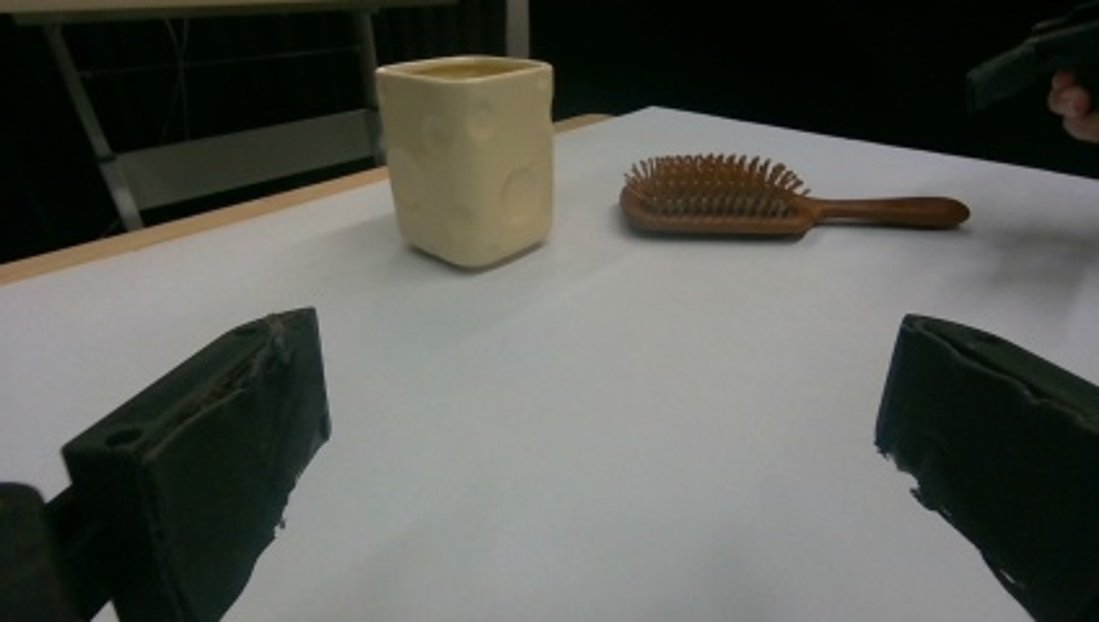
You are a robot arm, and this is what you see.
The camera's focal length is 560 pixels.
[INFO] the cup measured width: 10 cm
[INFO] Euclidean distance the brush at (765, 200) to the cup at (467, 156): 20 cm
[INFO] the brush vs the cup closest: the cup
